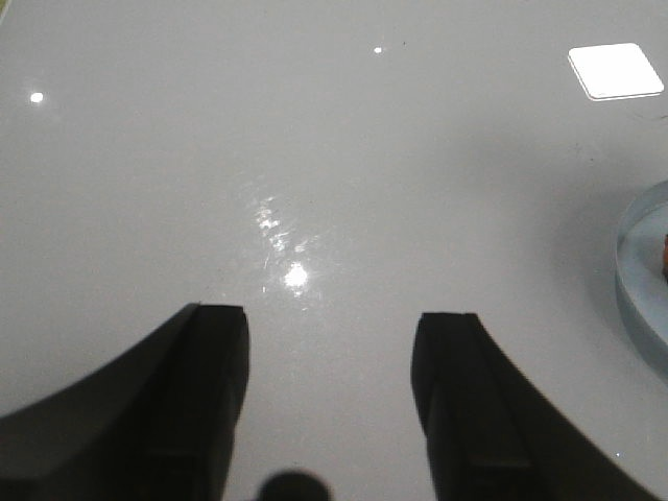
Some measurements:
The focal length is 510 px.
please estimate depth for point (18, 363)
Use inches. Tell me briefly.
Looking through the camera, point (18, 363) is about 14.6 in away.
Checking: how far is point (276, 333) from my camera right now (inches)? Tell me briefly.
The distance from the camera to point (276, 333) is 14.7 in.
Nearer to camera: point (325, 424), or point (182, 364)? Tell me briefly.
Of point (325, 424) and point (182, 364), the shallower in depth is point (182, 364).
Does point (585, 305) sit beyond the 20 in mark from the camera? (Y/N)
N
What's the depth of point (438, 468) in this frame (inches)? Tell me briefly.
Relative to the camera, point (438, 468) sits at a depth of 3.5 in.
